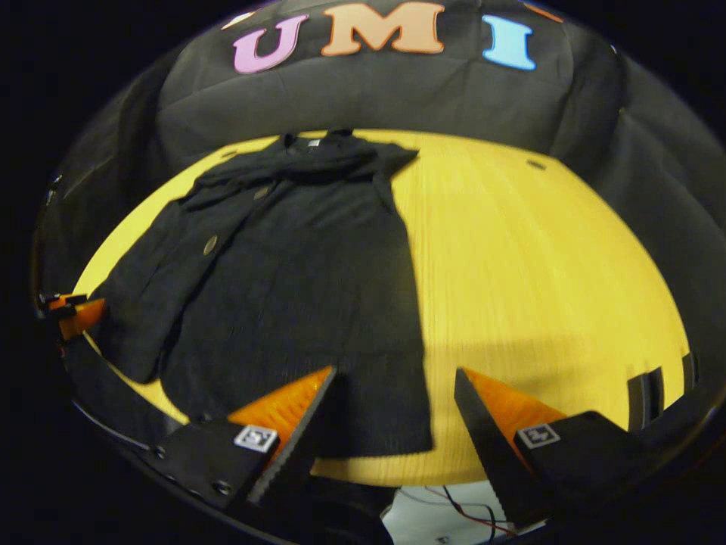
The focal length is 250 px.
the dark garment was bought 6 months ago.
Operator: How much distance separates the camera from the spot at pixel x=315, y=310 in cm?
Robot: 19.1 cm
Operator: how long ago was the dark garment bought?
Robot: 6 months ago
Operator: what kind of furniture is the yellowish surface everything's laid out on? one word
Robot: table
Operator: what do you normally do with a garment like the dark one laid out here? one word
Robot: wear
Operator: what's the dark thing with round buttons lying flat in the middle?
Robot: it's a black piece of clothing, like a cardigan or jacket.
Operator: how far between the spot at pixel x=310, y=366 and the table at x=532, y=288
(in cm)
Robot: 21.2 cm
